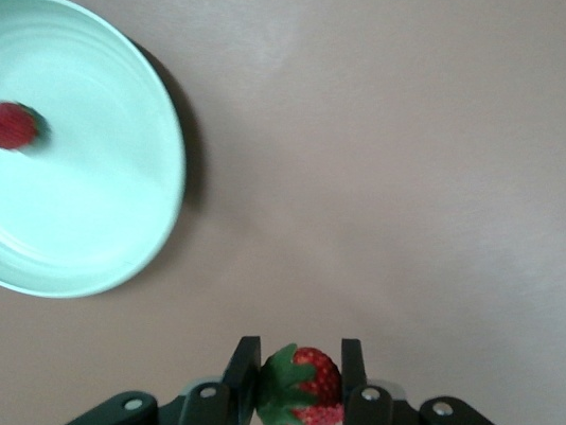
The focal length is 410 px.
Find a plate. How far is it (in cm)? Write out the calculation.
Pixel: (83, 204)
Opposite edges: (84, 9), (84, 295)
Size in the image = 295 - 9 = 286 px
Real size ≈ 18.6 cm
Distance = focal length * real size / size in the image = 410 * 18.6 / 286 = 26.7 cm
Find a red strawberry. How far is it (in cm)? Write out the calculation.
Pixel: (10, 127)
Opposite edges: (10, 102), (10, 148)
Size in the image = 148 - 102 = 46 px
Real size ≈ 3.1 cm
Distance = focal length * real size / size in the image = 410 * 3.1 / 46 = 27.6 cm
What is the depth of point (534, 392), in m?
0.312
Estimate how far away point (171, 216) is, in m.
0.269
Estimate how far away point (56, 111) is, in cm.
28.2
